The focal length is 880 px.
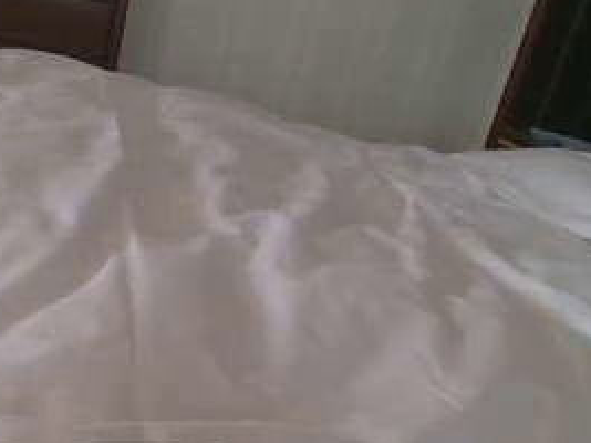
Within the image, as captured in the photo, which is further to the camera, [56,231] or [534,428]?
[56,231]

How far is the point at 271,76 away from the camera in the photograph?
3.507 meters

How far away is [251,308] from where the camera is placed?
54.5 cm

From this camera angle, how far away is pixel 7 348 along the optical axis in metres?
0.401

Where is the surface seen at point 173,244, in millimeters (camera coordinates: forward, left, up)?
(617, 86, -16)

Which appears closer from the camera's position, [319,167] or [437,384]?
[437,384]

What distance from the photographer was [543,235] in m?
1.072

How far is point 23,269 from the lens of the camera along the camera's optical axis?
0.501m

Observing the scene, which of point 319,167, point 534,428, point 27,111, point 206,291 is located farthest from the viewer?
point 319,167

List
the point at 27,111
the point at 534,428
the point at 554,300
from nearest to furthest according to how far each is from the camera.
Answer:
1. the point at 534,428
2. the point at 554,300
3. the point at 27,111

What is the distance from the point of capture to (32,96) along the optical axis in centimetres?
102.4

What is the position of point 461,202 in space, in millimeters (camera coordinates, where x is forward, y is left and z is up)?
(1171, -206, 20)

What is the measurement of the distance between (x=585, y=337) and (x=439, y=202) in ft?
1.445

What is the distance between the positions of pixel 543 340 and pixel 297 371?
0.236 m

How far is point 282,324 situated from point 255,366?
68 millimetres

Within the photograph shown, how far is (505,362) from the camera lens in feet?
1.825

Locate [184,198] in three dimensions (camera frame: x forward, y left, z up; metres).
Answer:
(0.769, 0.097, 0.020)

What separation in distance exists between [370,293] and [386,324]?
4.9 cm

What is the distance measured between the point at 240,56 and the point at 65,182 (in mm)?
2844

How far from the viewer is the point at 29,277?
1.606 feet

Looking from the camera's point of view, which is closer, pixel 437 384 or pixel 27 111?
pixel 437 384

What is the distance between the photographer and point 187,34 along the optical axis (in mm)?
3388

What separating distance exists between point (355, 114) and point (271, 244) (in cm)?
299.0
